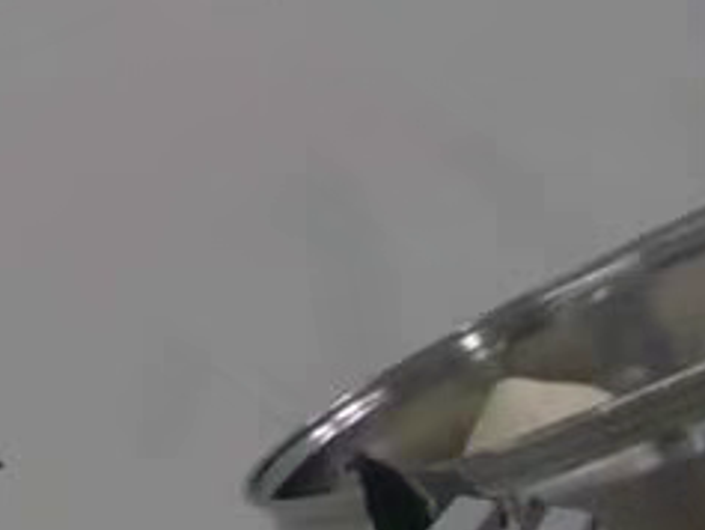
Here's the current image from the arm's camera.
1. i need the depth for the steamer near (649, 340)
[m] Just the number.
0.490
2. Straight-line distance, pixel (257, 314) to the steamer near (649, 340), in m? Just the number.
0.251
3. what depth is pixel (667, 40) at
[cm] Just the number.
86.0
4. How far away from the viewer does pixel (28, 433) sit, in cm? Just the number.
55.9
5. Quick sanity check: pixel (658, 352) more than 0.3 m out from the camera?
Yes
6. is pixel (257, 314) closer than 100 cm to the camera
Yes
